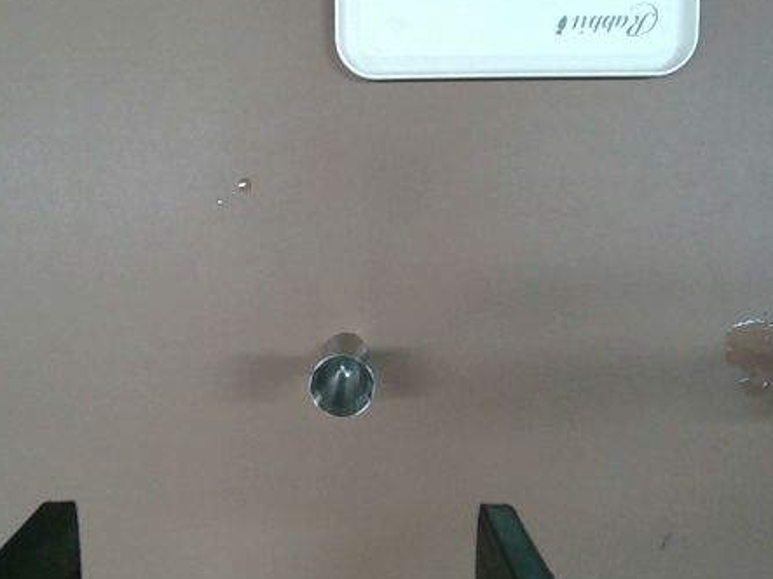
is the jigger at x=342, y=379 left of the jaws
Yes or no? No.
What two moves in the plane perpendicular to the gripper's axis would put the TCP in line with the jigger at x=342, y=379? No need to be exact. You'd move 3 cm to the right and 3 cm down.
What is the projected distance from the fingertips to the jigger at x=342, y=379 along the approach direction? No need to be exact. It's 33 cm.
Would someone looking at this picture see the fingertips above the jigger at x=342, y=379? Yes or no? No.
